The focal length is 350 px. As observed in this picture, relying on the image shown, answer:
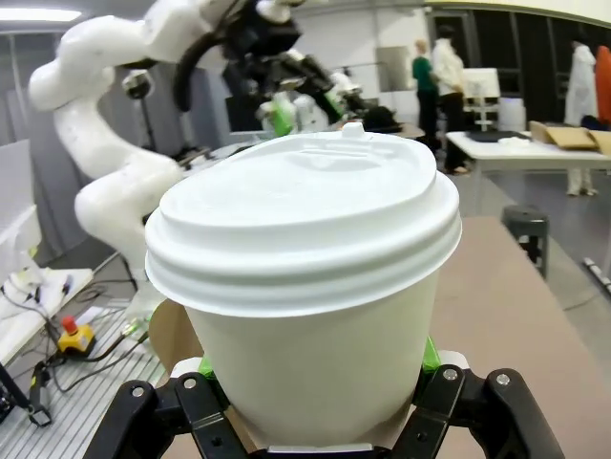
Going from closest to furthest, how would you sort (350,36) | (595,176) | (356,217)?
(356,217) < (595,176) < (350,36)

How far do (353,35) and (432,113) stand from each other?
2.460 metres

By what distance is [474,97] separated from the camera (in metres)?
4.179

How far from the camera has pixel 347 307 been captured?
0.064 m

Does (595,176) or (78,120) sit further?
(595,176)

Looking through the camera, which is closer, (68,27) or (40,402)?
(40,402)

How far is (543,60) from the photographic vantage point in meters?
4.846

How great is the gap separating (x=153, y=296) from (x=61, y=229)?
10.460 feet

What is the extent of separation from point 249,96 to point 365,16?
6.266m

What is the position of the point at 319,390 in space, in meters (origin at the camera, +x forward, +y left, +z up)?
(0.080, -0.003, -0.037)

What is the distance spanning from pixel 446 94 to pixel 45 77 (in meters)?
3.943

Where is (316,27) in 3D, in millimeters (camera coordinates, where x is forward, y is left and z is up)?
(5407, -191, 3733)

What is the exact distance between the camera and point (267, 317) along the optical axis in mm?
65

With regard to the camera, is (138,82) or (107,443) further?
(138,82)

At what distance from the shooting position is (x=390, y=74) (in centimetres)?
564.4

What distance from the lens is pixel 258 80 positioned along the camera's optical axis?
0.363m

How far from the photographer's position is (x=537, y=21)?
4.535 meters

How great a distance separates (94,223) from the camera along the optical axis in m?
0.568

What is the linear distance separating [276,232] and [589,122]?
83.39 inches

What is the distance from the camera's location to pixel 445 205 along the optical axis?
7.6 cm

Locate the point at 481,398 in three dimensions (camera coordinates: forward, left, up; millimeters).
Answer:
(88, -53, -48)

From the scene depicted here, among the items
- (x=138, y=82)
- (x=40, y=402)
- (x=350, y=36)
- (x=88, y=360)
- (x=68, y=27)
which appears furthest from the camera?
(x=350, y=36)
